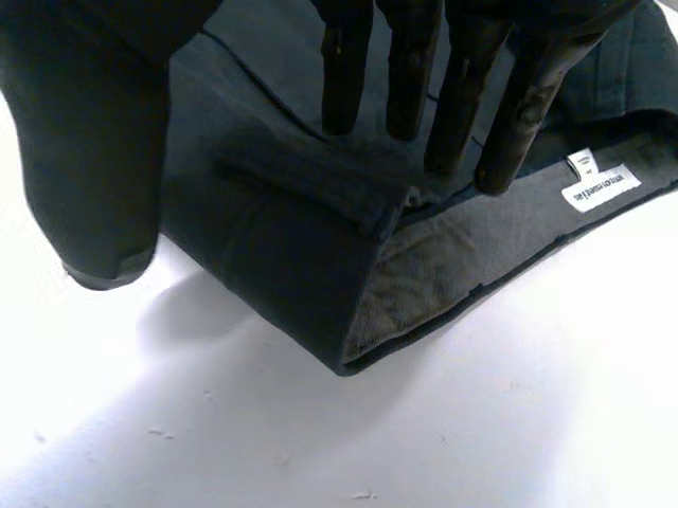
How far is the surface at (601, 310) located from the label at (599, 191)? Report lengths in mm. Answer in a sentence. The distance separating the surface at (601, 310) and the label at (599, 191) is roughly 78 millimetres.
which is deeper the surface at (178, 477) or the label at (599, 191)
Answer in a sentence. When the surface at (178, 477) and the label at (599, 191) are compared by camera distance, the farther is the label at (599, 191).
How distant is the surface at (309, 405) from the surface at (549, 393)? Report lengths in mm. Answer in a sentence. The distance separating the surface at (549, 393) and the surface at (309, 405) is roughly 95 millimetres.
